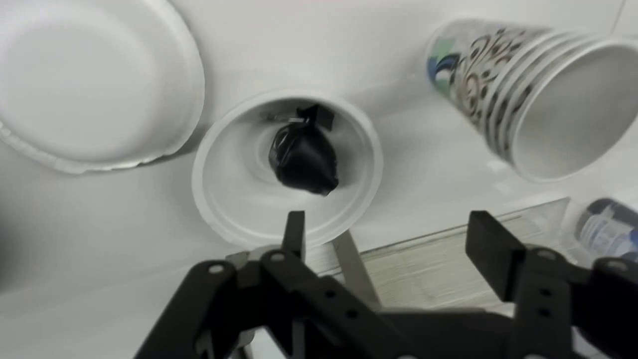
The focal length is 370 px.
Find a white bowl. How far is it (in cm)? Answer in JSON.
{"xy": [244, 201], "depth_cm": 34.2}
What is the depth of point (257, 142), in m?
0.317
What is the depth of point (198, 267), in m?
0.112
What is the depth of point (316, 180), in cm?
30.1
